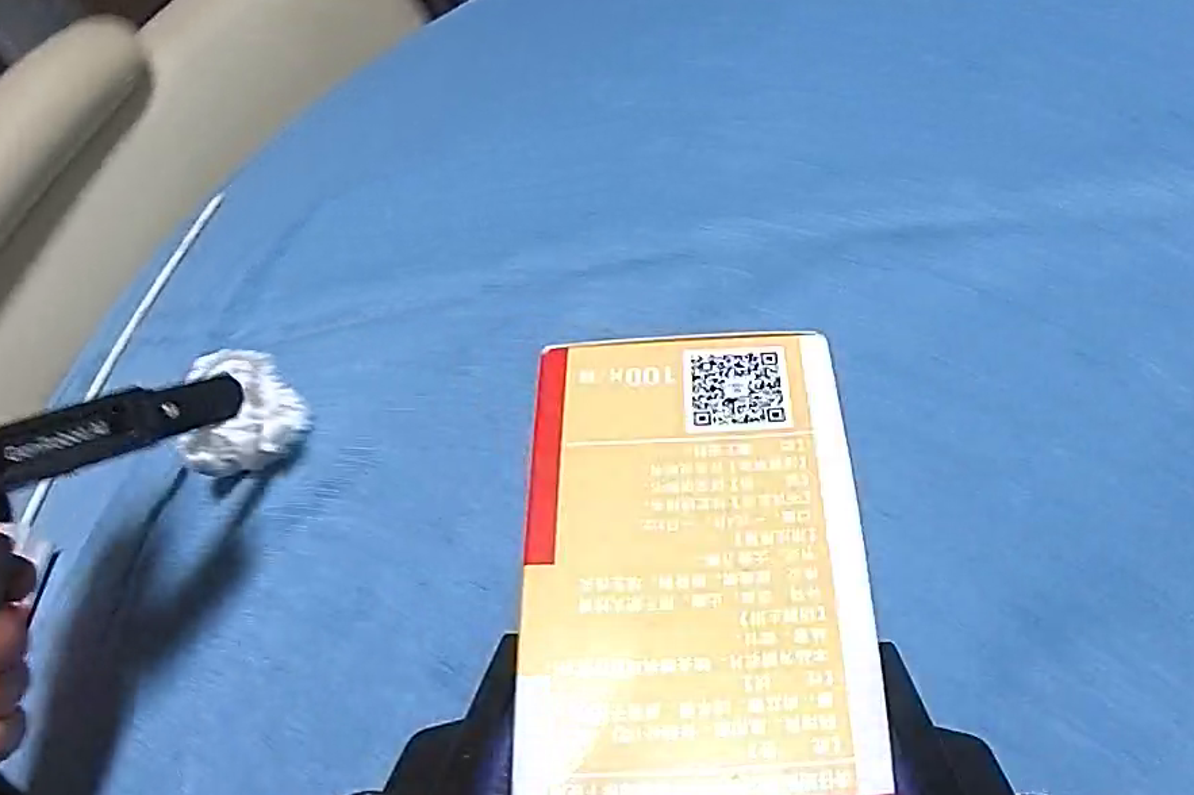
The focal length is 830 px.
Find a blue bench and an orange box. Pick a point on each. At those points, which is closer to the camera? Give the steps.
Blue bench: at (1014, 239), depth: about 19.8 cm
Orange box: at (697, 591), depth: about 10.9 cm
Comparison: 10.9 < 19.8
Closer: orange box
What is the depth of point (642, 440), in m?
0.123
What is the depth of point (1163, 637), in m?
0.125
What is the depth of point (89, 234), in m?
0.609
